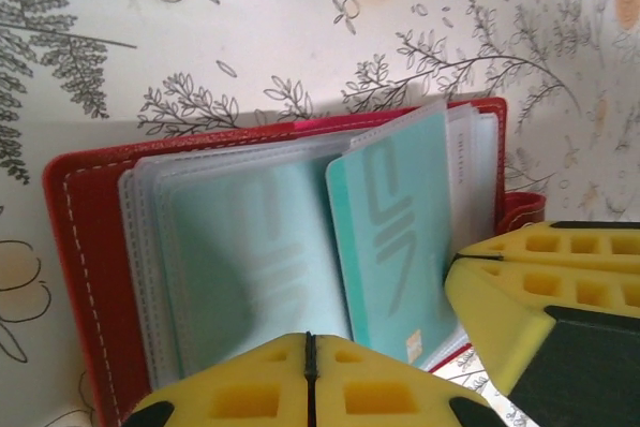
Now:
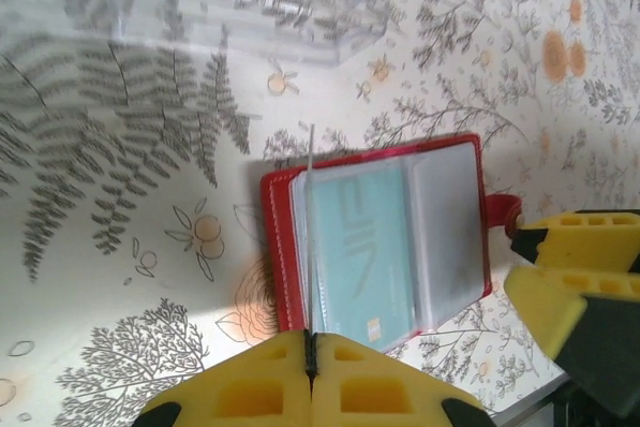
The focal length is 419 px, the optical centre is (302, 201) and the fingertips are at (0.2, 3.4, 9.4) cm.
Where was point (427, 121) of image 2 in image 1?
[447, 74]
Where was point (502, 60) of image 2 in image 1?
out of view
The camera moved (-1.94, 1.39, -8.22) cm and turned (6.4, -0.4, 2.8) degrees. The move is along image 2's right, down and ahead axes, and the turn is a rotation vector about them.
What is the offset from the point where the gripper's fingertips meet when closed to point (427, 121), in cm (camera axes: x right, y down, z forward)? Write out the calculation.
In image 1: (447, 74)
Lens distortion: small
Corrected for the turn = (447, 74) rotated by (-6.4, 0.4, -2.8) degrees = (441, 117)
Disparity in x = 441 − 427 = 14 px
Pixels from centre = 441 − 302 = 139 px
Depth = (focal length × move right − pixels from centre × move ahead) / disparity = (419 × (-1.94) − 139 × (-8.22)) / 14 = (-812.86 − (-1142.58)) / 14 = 329.72 / 14 = 23.6 cm
Right of the camera = (x − centre x) × depth / focal length = (427 − 302) × 23.6 / 419 = 7.0 cm
Down from the camera = (y − centre y) × depth / focal length = (121 − 201) × 23.6 / 419 = -4.5 cm
Offset = (right, down, depth) − fingertips = (7.0, -4.5, 23.6) − (0.2, 3.4, 9.4) = (6.8, -7.9, 14.2) cm
If I closed now, would that point be between the fingertips? no
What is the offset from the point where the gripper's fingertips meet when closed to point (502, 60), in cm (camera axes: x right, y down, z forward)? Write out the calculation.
In image 1: out of view, so can't triangulate
Depth ≈ 27.6 cm
Right of the camera ≈ 13.3 cm
Down from the camera ≈ -9.4 cm
Offset = (right, down, depth) − fingertips = (13.3, -9.4, 27.6) − (0.2, 3.4, 9.4) = (13.1, -12.8, 18.2) cm
If I closed now, would that point be between the fingertips? no
